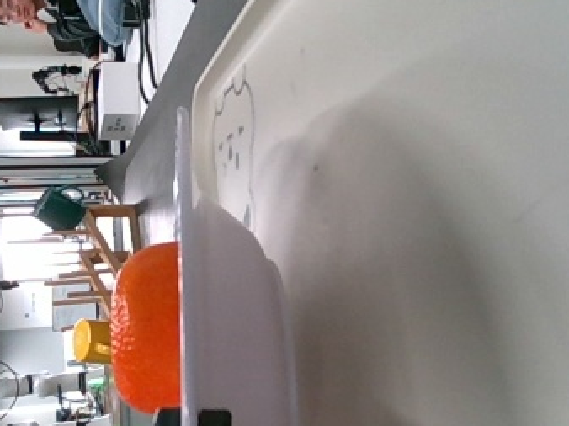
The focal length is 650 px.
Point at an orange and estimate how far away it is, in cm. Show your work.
Pixel: (148, 325)
Endpoints: (144, 248), (146, 413)
Size in pixels = √((146 − 144)² + (413 − 248)²) = 165 px
Real size ≈ 5.7 cm
Depth = focal length × real size / size in pixels = 650 × 5.7 / 165 = 22.5 cm
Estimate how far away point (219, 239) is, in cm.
19.1
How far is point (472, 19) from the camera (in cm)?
14.3
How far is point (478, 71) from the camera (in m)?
0.142
